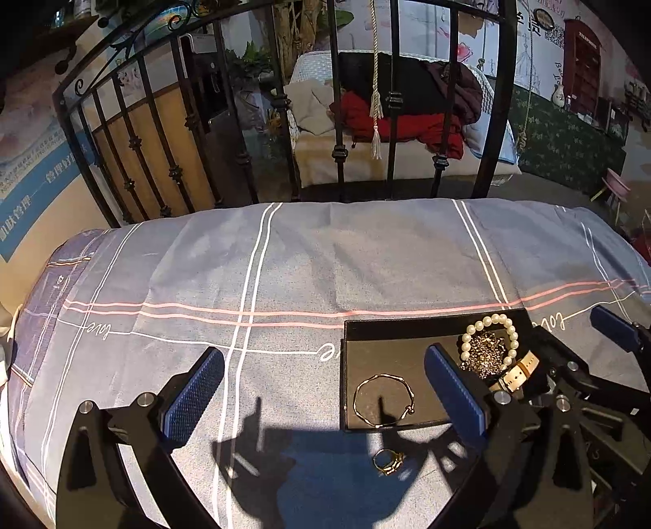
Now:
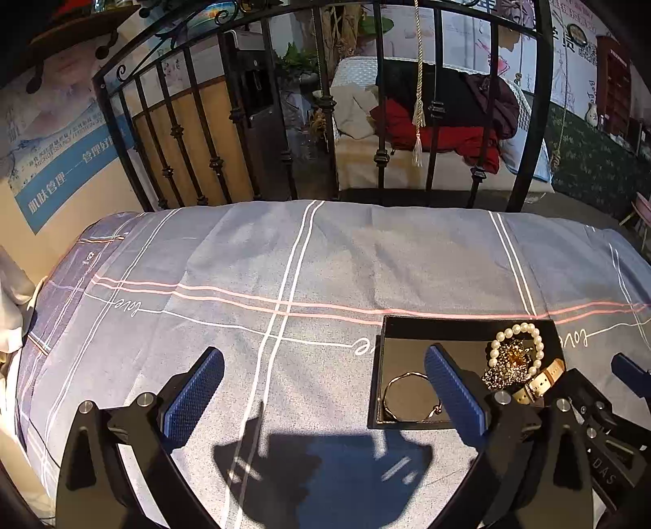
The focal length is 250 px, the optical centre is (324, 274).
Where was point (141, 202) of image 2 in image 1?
[107, 218]
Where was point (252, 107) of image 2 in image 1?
[209, 111]
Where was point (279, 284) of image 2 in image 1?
[240, 294]
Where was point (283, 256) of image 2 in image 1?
[242, 265]
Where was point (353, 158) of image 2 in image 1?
[314, 154]
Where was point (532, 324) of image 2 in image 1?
[504, 314]
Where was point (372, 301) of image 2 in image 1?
[334, 304]
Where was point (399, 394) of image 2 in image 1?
[368, 397]
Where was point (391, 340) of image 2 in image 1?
[355, 343]
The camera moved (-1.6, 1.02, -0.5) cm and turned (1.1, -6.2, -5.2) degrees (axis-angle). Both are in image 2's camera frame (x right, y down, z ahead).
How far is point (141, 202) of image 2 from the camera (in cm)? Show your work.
Match in image 1: (107, 218)
Lens distortion: too large to triangulate
Depth ≈ 79.0 cm
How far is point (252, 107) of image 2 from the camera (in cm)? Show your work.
Match in image 1: (209, 111)
Lens distortion: too large to triangulate
Depth ≈ 89.2 cm
